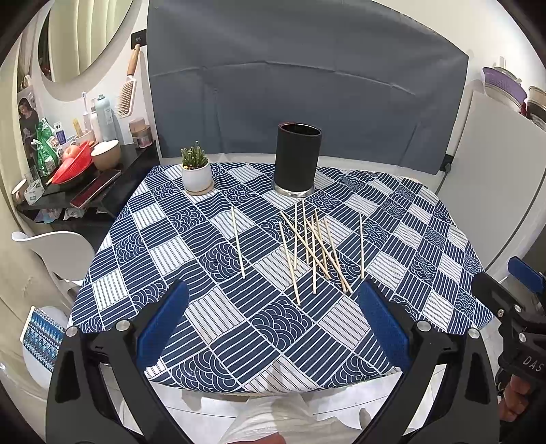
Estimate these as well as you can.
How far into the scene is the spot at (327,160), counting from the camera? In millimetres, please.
Looks like 715 mm.
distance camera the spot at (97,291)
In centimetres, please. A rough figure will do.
Depth: 28 cm.
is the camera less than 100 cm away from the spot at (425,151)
Yes
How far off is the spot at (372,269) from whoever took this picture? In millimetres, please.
About 371 mm from the camera.
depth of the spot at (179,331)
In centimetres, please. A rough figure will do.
Approximately 26 cm.
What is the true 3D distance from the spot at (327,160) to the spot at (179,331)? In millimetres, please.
That's roughly 685 mm.
